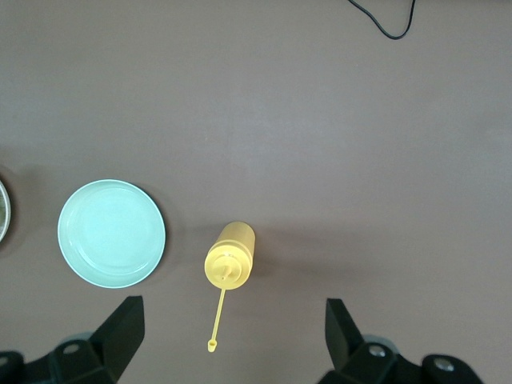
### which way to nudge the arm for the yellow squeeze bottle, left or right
left

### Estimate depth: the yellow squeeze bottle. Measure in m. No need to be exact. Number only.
0.39

